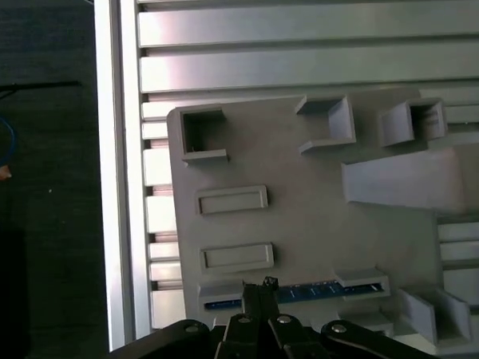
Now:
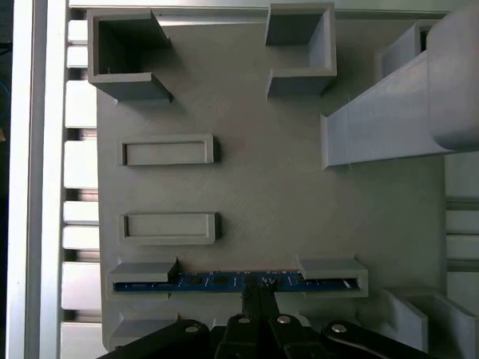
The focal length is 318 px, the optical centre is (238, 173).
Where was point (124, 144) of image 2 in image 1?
[199, 198]
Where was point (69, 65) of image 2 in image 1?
[145, 137]
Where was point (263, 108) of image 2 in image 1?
[298, 161]
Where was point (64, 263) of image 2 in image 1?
[152, 292]
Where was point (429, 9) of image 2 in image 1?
[411, 79]
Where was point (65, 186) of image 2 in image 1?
[148, 231]
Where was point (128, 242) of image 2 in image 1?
[208, 271]
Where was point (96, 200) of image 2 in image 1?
[172, 241]
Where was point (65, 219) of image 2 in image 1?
[151, 257]
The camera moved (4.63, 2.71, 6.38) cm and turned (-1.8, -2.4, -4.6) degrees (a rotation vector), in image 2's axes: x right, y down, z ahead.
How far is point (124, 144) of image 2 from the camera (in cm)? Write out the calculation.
Match in image 1: (199, 198)
Lens distortion: small
Corrected for the turn = (199, 198) rotated by (1.8, 2.4, 4.6) degrees = (211, 185)
Shift in x = 211 - 124 = 87 px
Pixels from centre = 211 - 238 = -27 px
Depth = (focal length × move right - pixels from centre × move ahead) / shift = (318 × 4.63 - (-27) × 6.38) / 87 = (1472.34 - (-172.26)) / 87 = 1644.6 / 87 = 18.9 cm
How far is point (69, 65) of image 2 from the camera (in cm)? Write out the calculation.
Match in image 1: (145, 137)
Lens distortion: small
Corrected for the turn = (145, 137) rotated by (1.8, 2.4, 4.6) degrees = (162, 121)
Shift in x = 162 - 69 = 93 px
Pixels from centre = 162 - 238 = -76 px
Depth = (focal length × move right - pixels from centre × move ahead) / shift = (318 × 4.63 - (-76) × 6.38) / 93 = (1472.34 - (-484.88)) / 93 = 1957.22 / 93 = 21.0 cm
